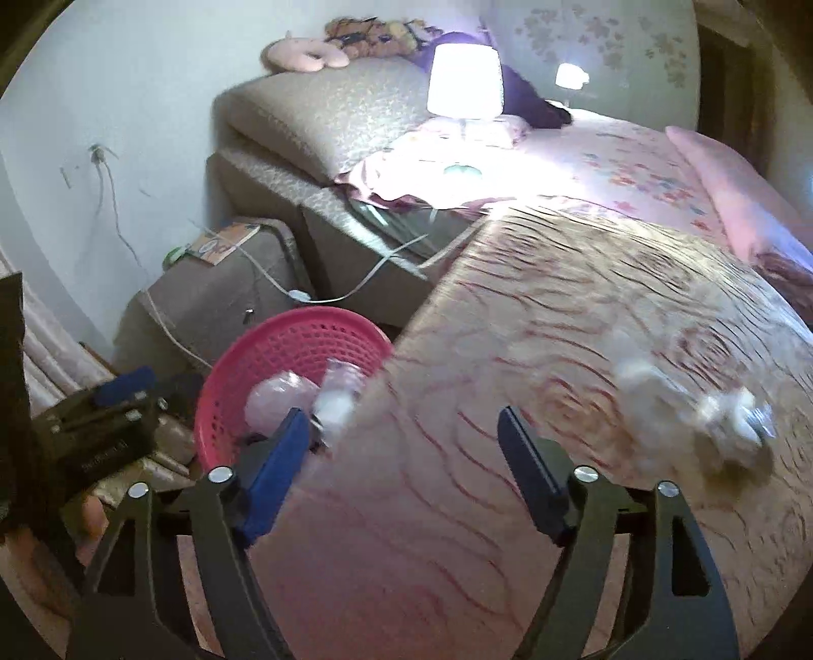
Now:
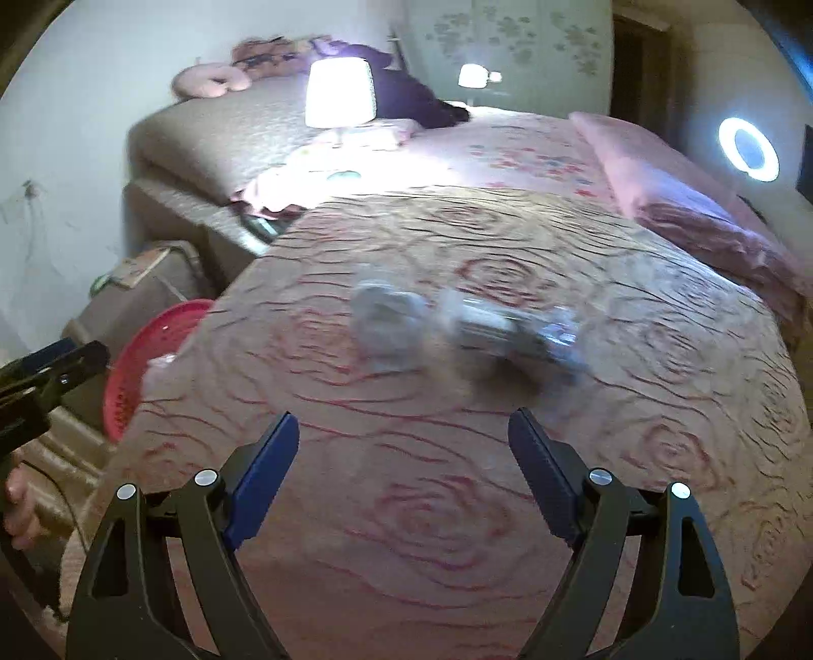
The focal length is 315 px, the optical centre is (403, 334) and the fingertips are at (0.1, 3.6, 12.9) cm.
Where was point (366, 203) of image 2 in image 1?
[561, 228]
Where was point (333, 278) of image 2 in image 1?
[568, 335]
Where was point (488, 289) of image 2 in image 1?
[706, 369]
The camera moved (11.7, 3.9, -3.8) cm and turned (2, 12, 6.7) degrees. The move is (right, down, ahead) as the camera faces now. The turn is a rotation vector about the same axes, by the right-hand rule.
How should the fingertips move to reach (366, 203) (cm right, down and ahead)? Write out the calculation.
In image 1: (561, 228)
Lens distortion: too large to triangulate
Depth by eye ≈ 31.5 cm
Right of the camera ≈ -4.1 cm
Down from the camera ≈ -14.0 cm
From the fingertips = (right, down, depth) − fingertips = (-4.1, -14.0, 31.5) − (0.1, 3.6, 12.9) = (-4.2, -17.6, 18.6) cm
If I closed now, would that point be between the fingertips? no
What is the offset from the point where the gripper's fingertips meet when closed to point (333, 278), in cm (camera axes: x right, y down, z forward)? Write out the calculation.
In image 1: (568, 335)
Lens distortion: too large to triangulate
Depth by eye ≈ 23.2 cm
Right of the camera ≈ -5.4 cm
Down from the camera ≈ -4.2 cm
From the fingertips = (right, down, depth) − fingertips = (-5.4, -4.2, 23.2) − (0.1, 3.6, 12.9) = (-5.5, -7.8, 10.3) cm
If I closed now, would that point be between the fingertips? no
